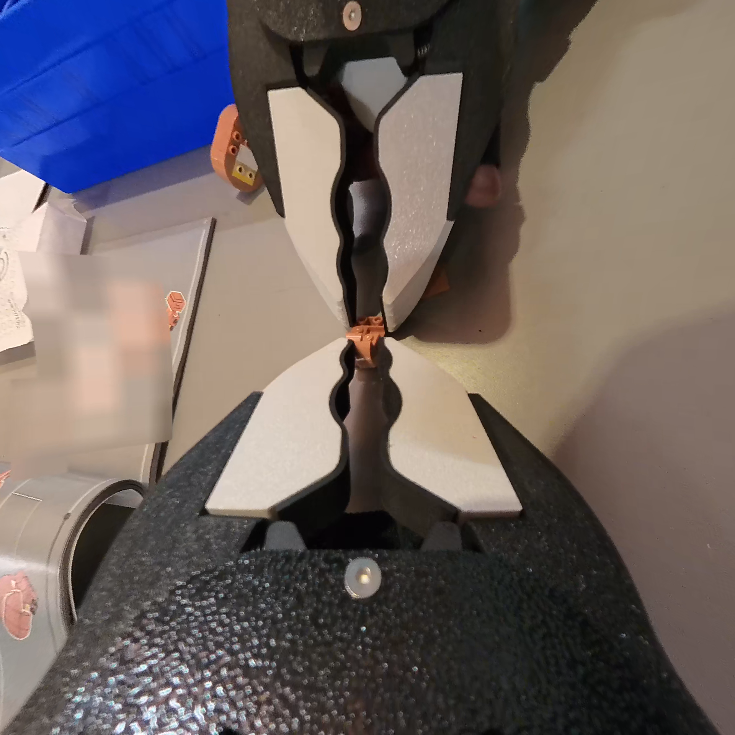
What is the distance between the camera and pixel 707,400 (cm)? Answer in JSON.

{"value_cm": 11.1}

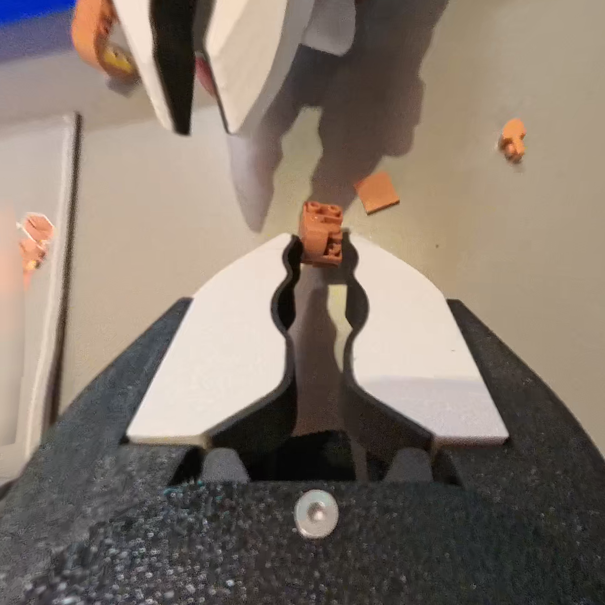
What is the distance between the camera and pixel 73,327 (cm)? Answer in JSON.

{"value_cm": 18.2}

